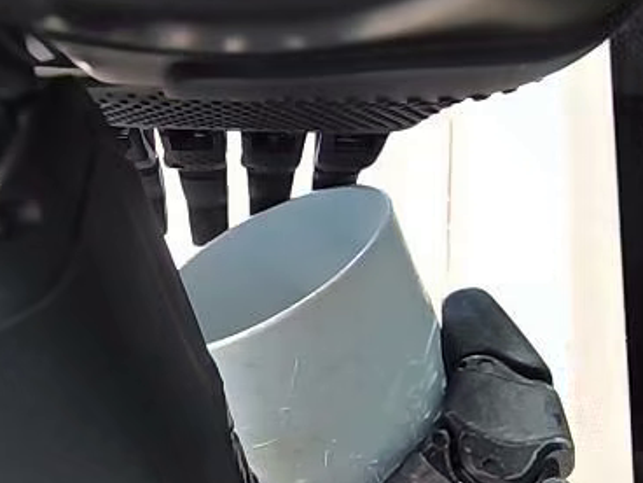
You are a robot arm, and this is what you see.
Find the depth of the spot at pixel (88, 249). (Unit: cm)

About 5.2 cm

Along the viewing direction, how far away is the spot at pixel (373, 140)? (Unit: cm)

About 12.2 cm

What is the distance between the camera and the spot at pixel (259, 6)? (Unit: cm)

About 4.9 cm

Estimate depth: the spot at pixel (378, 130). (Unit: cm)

About 9.6 cm

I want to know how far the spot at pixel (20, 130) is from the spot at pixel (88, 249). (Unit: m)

About 0.013 m

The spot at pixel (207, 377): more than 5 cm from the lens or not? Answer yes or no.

Yes

